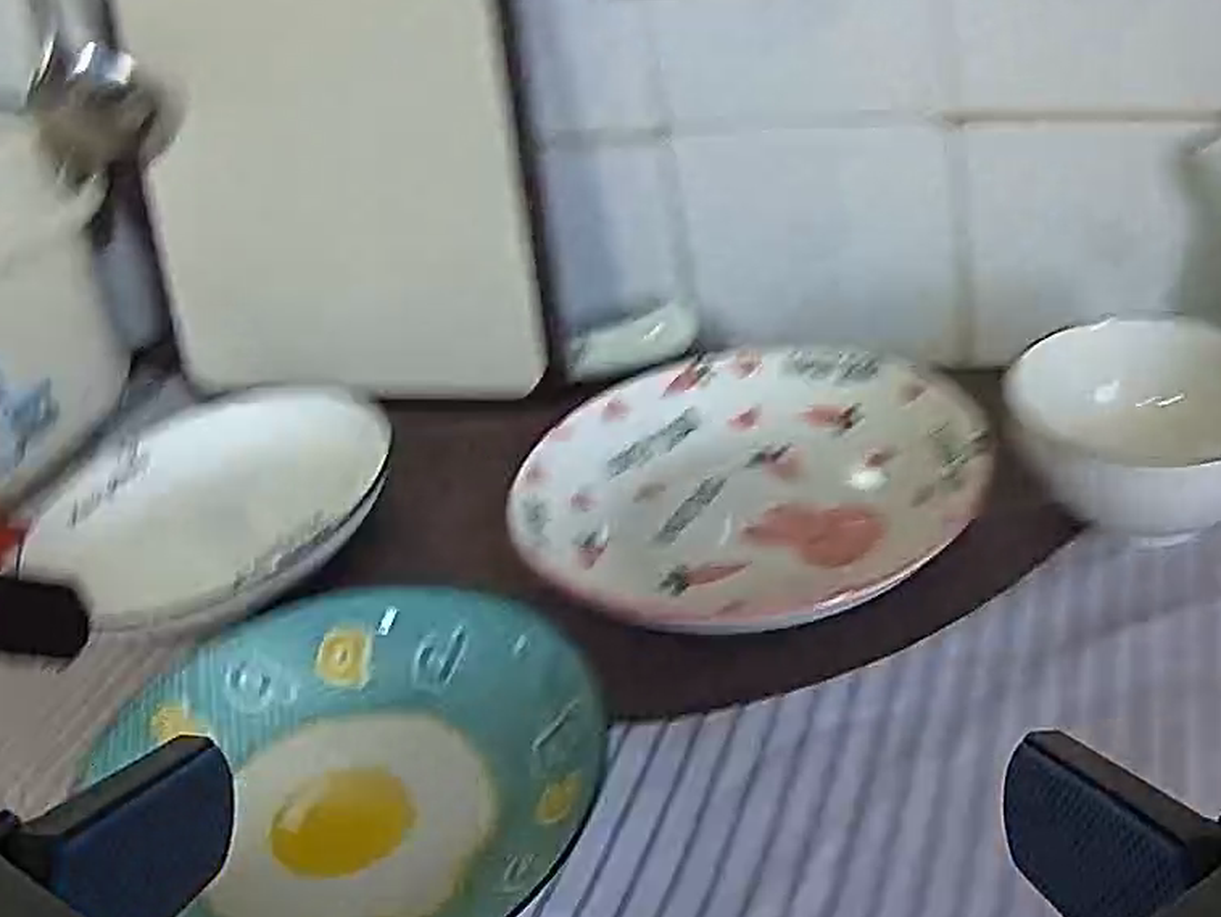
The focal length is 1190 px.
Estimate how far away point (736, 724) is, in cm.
40.5
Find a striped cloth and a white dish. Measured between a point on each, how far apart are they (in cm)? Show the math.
Striped cloth: pixel (790, 890), depth ≈ 34.4 cm
White dish: pixel (754, 489), depth ≈ 51.3 cm
Difference in the image plane ≈ 11.9 cm
Depth difference = 51.3 - 34.4 = 16.9 cm
Total distance = √(difference in the image plane² + depth difference²) = √(11.9² + 16.9²) = 20.7 cm
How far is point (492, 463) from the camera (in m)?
0.582
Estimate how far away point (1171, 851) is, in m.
0.093
